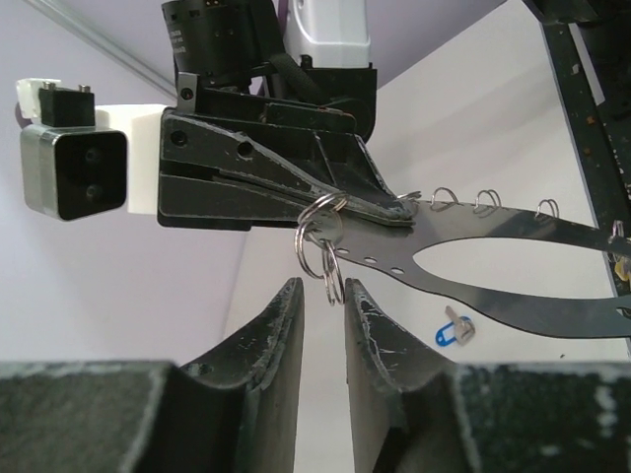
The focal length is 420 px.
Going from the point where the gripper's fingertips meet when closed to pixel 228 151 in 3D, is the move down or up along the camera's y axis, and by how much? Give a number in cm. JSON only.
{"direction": "up", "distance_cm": 5.8}

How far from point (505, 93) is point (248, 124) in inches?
20.12

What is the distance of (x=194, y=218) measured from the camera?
0.706ft

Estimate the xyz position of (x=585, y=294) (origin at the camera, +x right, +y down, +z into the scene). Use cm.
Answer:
(26.0, 5.6, 39.8)

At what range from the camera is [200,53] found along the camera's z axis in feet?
0.863

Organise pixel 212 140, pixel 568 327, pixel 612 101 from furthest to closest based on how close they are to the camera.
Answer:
pixel 612 101 > pixel 212 140 > pixel 568 327

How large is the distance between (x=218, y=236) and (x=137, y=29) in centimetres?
46.4

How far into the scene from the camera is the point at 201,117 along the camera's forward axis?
206mm

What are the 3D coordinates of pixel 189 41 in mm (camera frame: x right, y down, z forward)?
(-77, -120, 262)

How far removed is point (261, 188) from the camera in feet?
0.656

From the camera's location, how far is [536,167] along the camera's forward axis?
50.1 cm

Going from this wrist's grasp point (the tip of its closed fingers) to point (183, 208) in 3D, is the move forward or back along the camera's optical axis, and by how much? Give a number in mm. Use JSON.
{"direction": "forward", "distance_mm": 62}

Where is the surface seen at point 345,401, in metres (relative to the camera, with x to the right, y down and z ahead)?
(0.040, 0.220, 0.562)

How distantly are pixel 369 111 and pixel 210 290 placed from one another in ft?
2.256

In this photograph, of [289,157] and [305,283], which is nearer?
[289,157]

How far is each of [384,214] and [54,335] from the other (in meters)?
0.702

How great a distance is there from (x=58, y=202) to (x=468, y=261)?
0.443 metres

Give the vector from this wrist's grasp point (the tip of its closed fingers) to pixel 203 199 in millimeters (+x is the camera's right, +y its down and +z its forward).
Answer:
(-57, -36, 60)

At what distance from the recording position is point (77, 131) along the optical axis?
0.198 m

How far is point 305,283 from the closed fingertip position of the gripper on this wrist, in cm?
60.5

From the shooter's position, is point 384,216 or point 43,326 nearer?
point 384,216

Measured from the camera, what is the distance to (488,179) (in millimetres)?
548

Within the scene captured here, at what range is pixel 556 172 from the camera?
0.478 metres

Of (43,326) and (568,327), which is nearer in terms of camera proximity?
(568,327)

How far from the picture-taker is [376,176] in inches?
8.13

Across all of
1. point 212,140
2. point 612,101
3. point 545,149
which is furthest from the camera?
point 545,149

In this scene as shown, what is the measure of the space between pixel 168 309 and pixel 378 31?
0.683 metres
